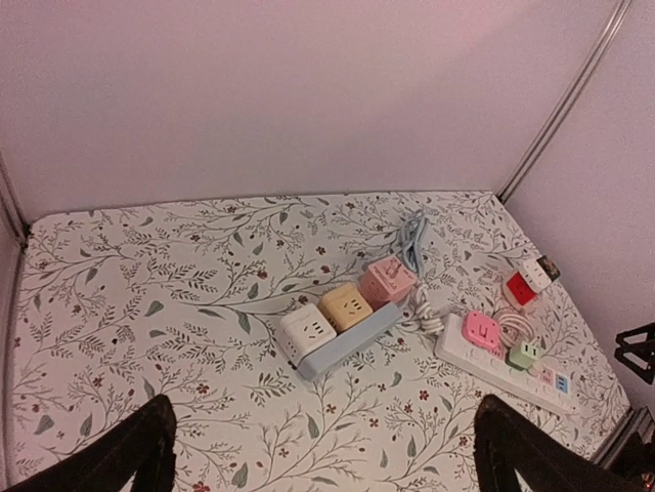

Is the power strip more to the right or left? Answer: right
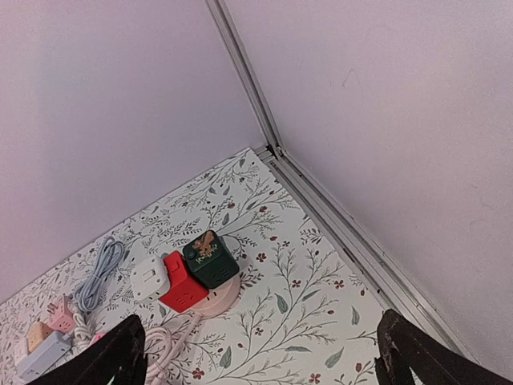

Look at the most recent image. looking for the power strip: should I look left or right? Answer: left
